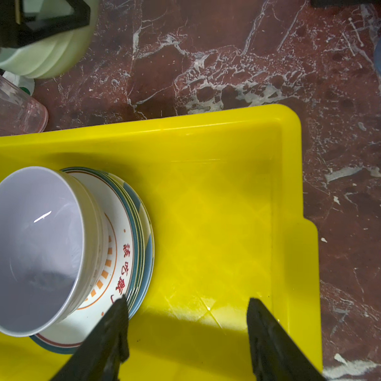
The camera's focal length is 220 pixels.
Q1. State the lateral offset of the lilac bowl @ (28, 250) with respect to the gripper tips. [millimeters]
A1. 189 mm to the left.

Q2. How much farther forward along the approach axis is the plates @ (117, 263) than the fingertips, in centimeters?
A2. 12.5 cm.

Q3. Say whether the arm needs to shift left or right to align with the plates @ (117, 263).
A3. Left.

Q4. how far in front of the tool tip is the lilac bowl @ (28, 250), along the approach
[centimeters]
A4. 14.0 cm.

